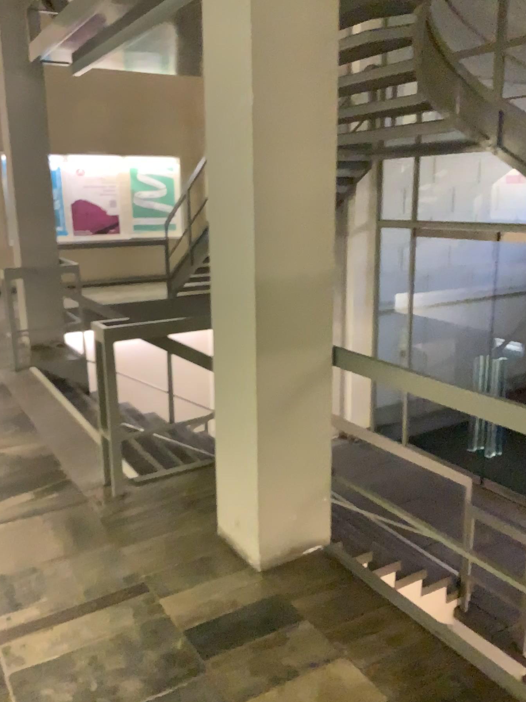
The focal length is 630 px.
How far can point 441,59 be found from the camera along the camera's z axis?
4239 mm

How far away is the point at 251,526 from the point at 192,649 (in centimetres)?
60

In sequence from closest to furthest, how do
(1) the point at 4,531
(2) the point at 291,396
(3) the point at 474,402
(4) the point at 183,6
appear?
(3) the point at 474,402, (2) the point at 291,396, (1) the point at 4,531, (4) the point at 183,6

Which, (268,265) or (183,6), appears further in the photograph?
(183,6)

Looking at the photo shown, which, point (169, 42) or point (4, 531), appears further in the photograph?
point (169, 42)

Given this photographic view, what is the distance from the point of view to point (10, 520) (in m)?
3.02

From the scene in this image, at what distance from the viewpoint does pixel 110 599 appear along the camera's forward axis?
7.95ft

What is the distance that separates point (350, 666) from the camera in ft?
6.82

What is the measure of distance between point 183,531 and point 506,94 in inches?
136

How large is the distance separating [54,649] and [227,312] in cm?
137

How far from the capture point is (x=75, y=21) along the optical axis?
4.32 m

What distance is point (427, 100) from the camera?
433cm

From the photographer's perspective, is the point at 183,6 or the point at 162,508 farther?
the point at 183,6

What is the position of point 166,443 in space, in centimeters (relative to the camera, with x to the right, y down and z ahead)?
(-60, 58, 391)

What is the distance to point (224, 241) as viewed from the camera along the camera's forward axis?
98.7 inches

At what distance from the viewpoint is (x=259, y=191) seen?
227 centimetres

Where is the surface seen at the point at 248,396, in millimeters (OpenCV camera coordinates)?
(-59, 183, 2501)

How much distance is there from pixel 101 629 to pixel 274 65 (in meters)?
2.10

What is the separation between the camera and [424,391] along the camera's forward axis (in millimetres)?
2250

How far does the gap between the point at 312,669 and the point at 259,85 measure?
198cm

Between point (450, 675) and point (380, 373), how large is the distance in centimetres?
103

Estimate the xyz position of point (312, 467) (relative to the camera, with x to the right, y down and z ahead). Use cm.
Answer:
(21, 49, 267)

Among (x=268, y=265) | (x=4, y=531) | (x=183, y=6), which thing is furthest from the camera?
(x=183, y=6)
